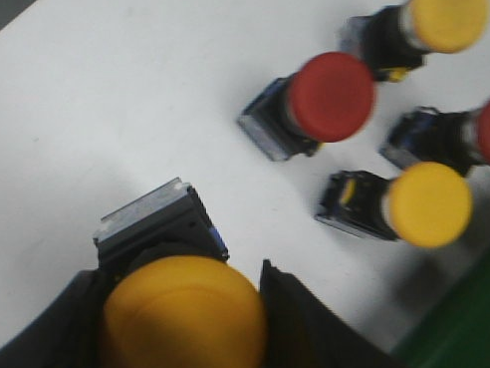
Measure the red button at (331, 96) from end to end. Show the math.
Physical size ~ 3.9 cm
Opposite edges: (301, 127), (364, 64)
Apparent size = sqrt((364 - 301)**2 + (127 - 64)**2) = 89 px
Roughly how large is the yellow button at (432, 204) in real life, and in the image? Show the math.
Physical size ~ 3.8 cm
Opposite edges: (387, 204), (471, 204)
Apparent size = 471 - 387 = 84 px
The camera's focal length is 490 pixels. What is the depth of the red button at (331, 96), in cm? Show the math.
Depth = focal length * physical size / apparent size = 490 * 3.9 / 89 = 21.5 cm
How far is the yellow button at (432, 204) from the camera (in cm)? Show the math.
Depth = focal length * physical size / apparent size = 490 * 3.8 / 84 = 22.2 cm
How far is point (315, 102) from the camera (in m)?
0.20
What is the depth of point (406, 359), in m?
0.22
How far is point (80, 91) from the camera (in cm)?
26.2
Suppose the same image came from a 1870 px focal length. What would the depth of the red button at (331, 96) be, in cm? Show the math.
Depth = focal length * physical size / apparent size = 1870 * 3.9 / 89 = 81.9 cm
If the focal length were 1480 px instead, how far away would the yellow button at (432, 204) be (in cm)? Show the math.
Depth = focal length * physical size / apparent size = 1480 * 3.8 / 84 = 67.0 cm
